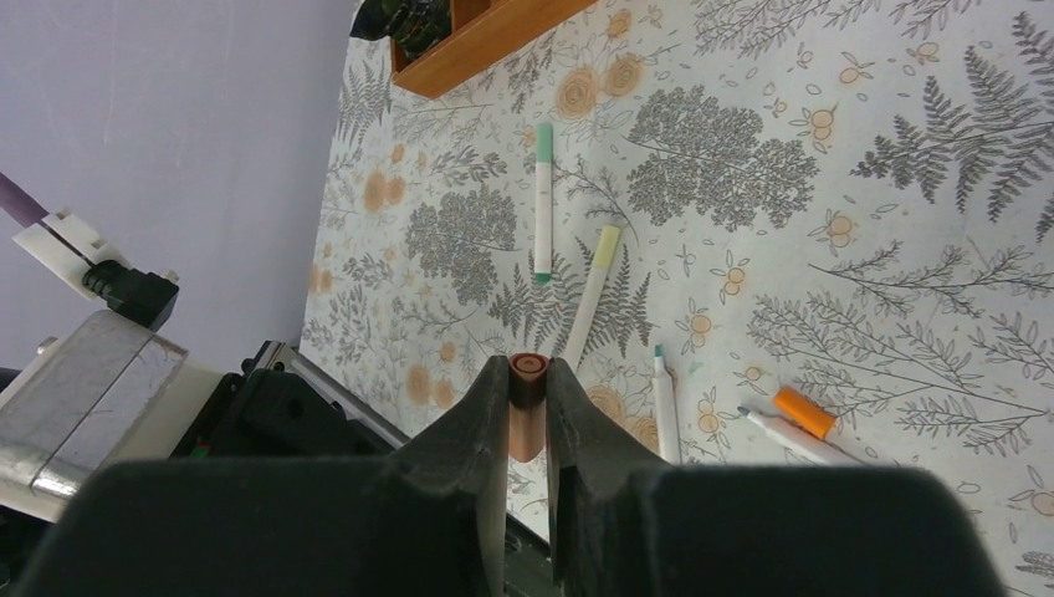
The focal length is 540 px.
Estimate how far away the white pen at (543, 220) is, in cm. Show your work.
Physical size ≈ 12.4 cm
Endpoints: (543, 123), (543, 282)
Apparent size = 282 − 123 = 159 px
Depth = focal length × physical size / apparent size = 540 × 12.4 / 159 = 42.1 cm
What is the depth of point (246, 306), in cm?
69.0
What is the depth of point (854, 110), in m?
0.281
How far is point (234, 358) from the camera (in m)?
0.697
